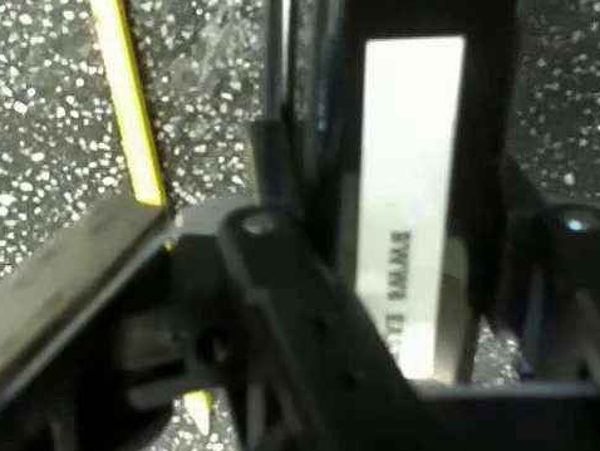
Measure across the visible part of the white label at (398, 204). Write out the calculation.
True size ≈ 1.3 cm
Endpoints: (358, 203), (446, 207)
Size in the image = √((446 − 358)² + (207 − 203)²) = 88 px
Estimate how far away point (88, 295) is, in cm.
10.5
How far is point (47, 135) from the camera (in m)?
0.231
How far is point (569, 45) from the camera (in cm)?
23.2
